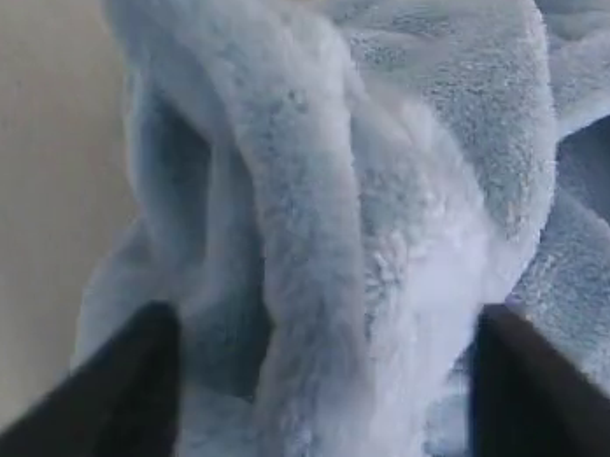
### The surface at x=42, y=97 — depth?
about 36.3 cm

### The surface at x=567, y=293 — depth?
about 27.4 cm

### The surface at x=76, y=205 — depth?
about 35.5 cm

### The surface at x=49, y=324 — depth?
about 34.8 cm

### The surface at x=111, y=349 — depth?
about 10.4 cm

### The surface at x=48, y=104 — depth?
about 36.3 cm

